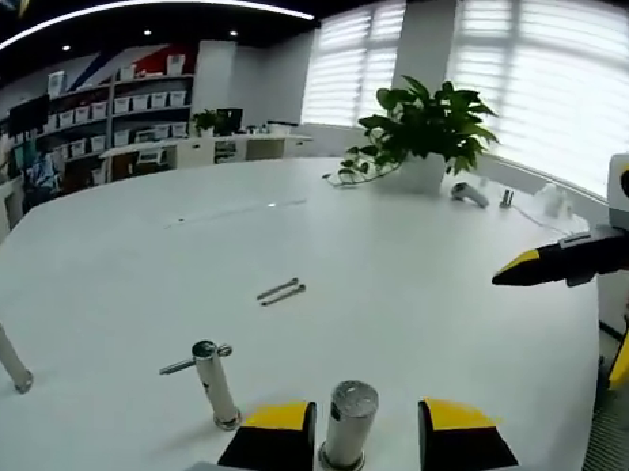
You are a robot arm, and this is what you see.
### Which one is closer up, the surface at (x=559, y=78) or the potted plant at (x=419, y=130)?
The potted plant at (x=419, y=130)

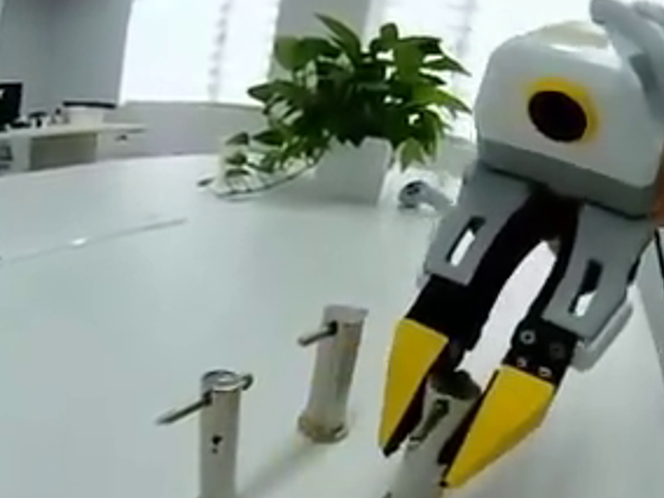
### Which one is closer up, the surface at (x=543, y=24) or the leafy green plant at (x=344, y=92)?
The leafy green plant at (x=344, y=92)

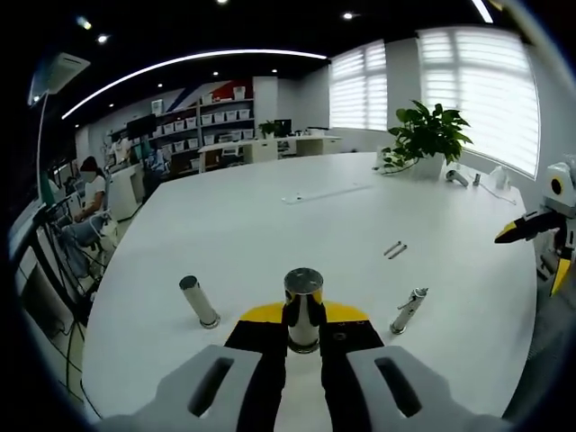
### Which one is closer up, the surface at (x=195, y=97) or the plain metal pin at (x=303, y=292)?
The plain metal pin at (x=303, y=292)

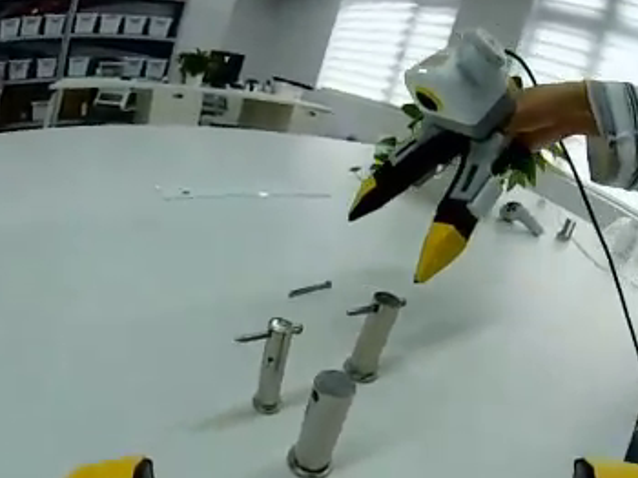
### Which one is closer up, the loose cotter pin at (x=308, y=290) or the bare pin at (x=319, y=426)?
The bare pin

